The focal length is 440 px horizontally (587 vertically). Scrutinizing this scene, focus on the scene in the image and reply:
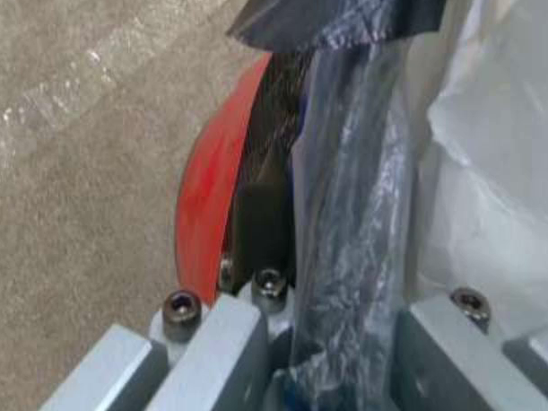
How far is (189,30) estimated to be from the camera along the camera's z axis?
511 millimetres

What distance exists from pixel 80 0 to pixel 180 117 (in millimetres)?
145

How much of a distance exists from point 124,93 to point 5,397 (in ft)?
0.782

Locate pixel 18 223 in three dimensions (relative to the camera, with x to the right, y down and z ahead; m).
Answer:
(-0.231, 0.012, 0.384)

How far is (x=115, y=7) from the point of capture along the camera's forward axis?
47.5 centimetres

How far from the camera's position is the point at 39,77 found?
42.2cm

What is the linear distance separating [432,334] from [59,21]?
0.470m

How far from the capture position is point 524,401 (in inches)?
2.86

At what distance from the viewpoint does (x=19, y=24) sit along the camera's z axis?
16.80 inches

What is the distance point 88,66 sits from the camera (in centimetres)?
44.5

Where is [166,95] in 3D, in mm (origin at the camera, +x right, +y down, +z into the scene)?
(-120, -92, 476)

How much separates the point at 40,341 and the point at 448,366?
1.227 ft

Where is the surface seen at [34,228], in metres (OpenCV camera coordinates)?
(-0.218, 0.016, 0.388)

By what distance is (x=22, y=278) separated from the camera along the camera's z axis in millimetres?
375

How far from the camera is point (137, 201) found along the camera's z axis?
0.435 m

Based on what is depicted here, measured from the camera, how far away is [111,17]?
1.541 feet

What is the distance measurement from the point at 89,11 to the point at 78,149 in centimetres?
12.5
